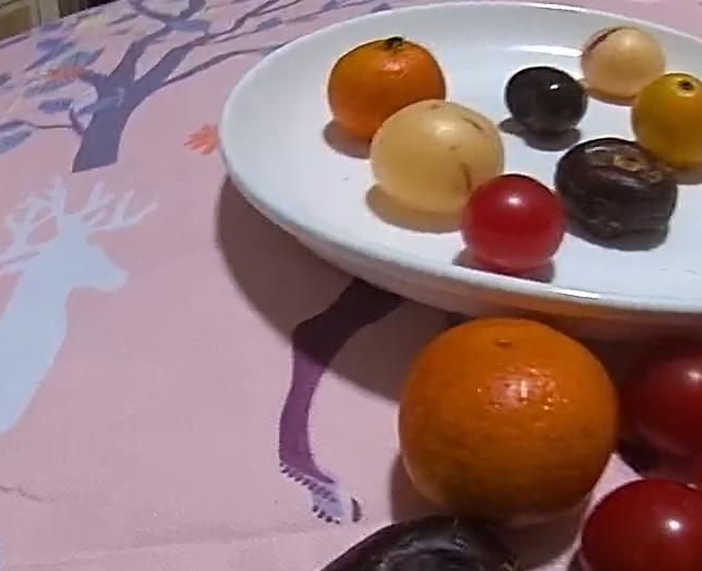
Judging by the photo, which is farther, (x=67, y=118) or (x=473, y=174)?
(x=67, y=118)

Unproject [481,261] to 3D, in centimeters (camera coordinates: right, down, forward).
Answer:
(3.6, -0.7, 18.5)

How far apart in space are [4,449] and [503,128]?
0.221 metres

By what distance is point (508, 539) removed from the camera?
0.136 m

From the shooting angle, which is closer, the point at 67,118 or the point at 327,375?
the point at 327,375

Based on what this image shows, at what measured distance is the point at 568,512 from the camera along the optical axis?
0.125 meters

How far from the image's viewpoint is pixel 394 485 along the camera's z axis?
15.1cm

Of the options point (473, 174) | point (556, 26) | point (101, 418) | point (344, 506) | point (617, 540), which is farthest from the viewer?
point (556, 26)

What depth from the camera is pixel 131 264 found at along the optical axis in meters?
0.231

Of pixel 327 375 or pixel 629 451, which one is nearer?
pixel 629 451

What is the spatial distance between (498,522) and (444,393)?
0.094ft

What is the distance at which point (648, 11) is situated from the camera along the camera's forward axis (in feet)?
1.506

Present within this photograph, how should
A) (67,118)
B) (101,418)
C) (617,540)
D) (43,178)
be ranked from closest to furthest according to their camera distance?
(617,540)
(101,418)
(43,178)
(67,118)

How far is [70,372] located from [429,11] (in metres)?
0.250

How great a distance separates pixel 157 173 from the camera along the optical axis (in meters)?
0.284

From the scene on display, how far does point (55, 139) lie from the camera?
0.333 metres

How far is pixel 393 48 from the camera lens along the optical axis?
0.245 metres

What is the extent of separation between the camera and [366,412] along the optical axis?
169 millimetres

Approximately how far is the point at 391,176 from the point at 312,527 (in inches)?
4.50

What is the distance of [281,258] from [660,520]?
0.493ft

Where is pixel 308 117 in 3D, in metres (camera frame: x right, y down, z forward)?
(-0.018, -0.071, 0.274)

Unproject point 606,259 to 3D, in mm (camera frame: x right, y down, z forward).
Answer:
(79, -10, 198)

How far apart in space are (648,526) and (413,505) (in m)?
0.057
